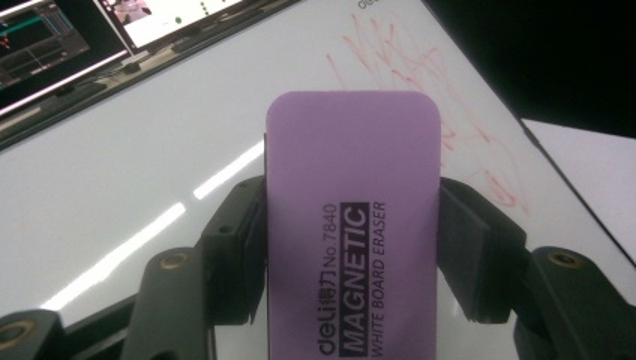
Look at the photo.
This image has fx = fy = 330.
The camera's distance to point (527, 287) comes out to 2.4 inches.
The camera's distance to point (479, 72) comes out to 8.4 inches.
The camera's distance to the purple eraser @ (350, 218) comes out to 3.4 inches.
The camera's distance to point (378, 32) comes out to 7.9 inches.
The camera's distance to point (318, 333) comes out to 3.3 inches.
